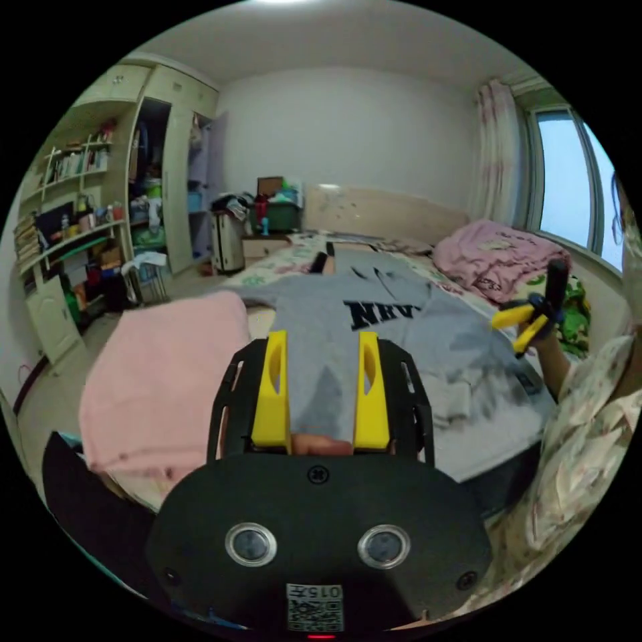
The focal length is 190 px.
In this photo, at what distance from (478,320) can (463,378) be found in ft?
1.257

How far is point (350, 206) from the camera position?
83.10 inches

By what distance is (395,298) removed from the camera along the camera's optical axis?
0.626 meters

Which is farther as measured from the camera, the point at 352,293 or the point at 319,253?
the point at 319,253

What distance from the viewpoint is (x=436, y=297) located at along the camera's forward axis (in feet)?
2.229

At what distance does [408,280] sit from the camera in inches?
31.69

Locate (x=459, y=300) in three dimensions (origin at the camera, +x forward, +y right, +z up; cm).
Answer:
(68.0, 58.9, 11.8)

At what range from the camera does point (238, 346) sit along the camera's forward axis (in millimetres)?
314

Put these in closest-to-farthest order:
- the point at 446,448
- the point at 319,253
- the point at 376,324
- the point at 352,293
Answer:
the point at 446,448
the point at 376,324
the point at 352,293
the point at 319,253

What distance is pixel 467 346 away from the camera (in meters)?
0.404

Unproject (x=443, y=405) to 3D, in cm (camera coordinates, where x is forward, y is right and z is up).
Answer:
(26.0, 20.1, -12.9)

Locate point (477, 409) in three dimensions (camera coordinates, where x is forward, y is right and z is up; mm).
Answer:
(245, 273, -143)

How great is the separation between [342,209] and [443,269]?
1574mm

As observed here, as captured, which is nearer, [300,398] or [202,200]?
[300,398]

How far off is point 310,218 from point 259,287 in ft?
6.742

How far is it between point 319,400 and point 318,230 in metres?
2.426

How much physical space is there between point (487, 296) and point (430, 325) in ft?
2.489

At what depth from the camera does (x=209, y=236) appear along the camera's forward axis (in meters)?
2.494

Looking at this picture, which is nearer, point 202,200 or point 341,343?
point 341,343

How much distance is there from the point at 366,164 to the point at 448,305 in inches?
93.46

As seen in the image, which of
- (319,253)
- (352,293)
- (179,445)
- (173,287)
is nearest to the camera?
(179,445)

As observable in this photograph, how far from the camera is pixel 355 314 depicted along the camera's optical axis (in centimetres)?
50.2

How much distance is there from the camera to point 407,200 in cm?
197.2
